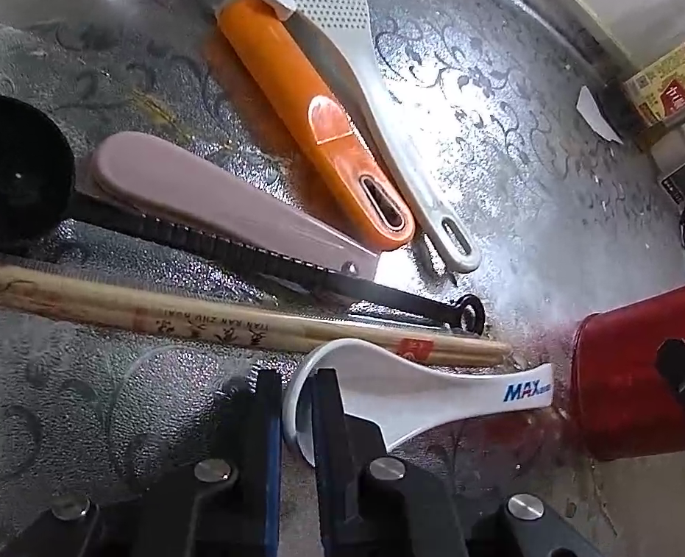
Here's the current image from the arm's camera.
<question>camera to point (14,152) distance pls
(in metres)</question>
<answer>The camera is 0.090 m from point (14,152).</answer>
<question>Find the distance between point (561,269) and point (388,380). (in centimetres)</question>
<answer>Roughly 15.3 cm in a straight line.</answer>
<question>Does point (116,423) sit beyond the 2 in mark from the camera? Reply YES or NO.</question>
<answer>YES.</answer>
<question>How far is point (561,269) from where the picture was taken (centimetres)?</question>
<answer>Looks like 24.0 cm.</answer>
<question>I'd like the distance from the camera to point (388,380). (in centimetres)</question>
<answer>Somewhere near 14.2 cm.</answer>
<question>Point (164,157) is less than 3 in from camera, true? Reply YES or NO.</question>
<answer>NO.</answer>
